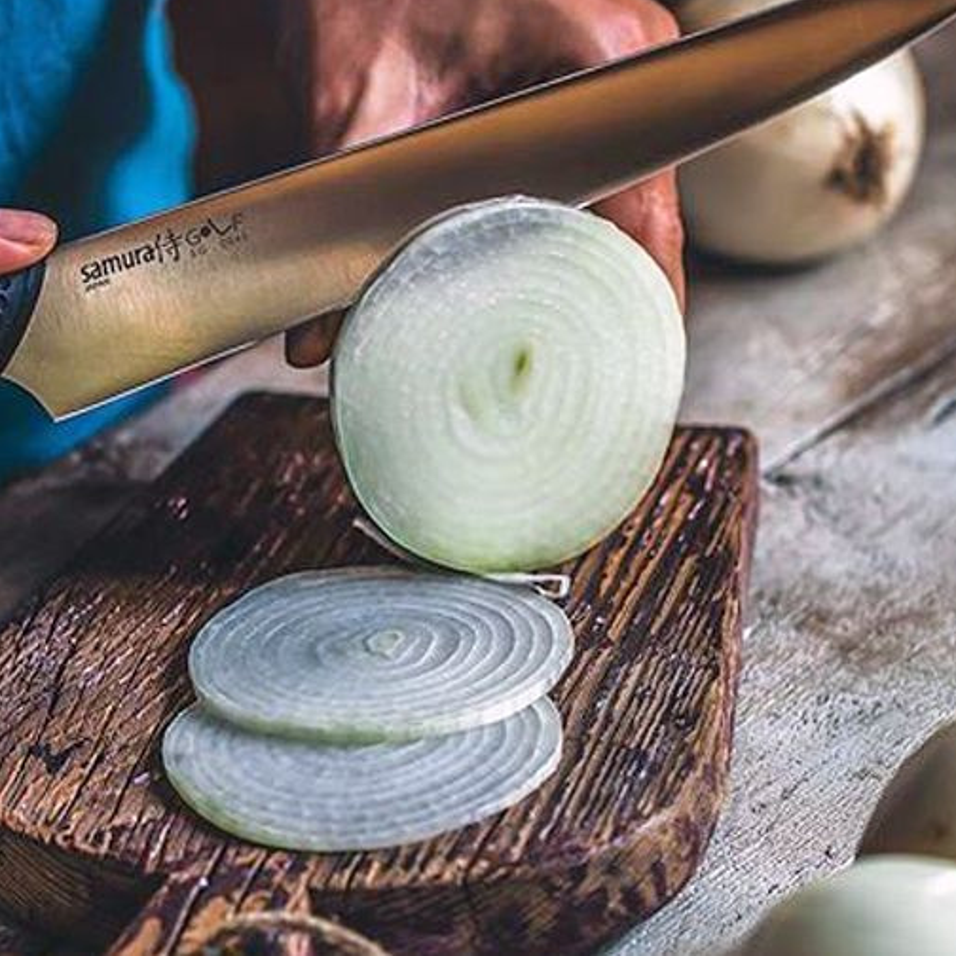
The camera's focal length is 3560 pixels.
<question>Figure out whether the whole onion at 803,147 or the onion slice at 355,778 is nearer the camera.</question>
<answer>The onion slice is in front.</answer>
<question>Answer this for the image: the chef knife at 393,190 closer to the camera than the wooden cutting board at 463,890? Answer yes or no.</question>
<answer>no</answer>
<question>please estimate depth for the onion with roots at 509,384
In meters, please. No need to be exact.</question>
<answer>It's about 0.82 m away.</answer>
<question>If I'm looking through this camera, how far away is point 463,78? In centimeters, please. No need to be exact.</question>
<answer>89 cm or so.</answer>
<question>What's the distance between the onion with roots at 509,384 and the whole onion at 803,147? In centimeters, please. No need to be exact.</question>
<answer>About 25 cm, straight-line.</answer>
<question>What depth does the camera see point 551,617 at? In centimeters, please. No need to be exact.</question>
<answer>Looks like 80 cm.</answer>
